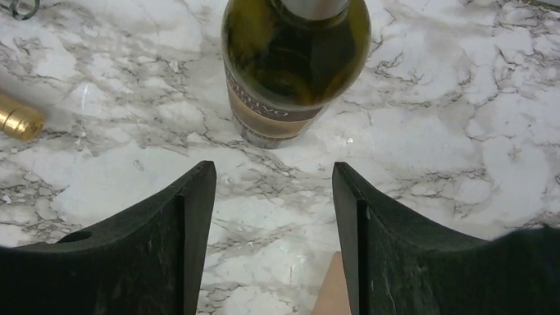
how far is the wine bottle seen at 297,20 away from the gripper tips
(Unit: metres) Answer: Around 0.060 m to the wine bottle seen at 297,20.
